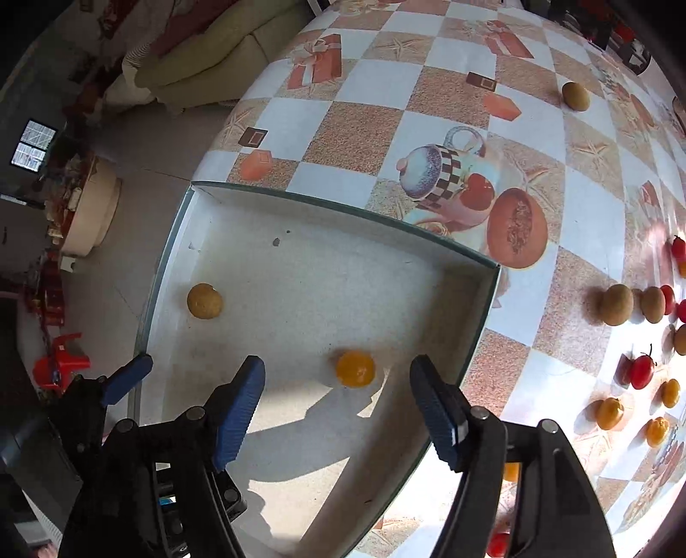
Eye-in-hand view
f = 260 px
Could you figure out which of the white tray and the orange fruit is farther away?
The orange fruit
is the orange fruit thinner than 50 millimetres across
Yes
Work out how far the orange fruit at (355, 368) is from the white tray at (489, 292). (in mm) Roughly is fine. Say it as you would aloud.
Seventy-six millimetres
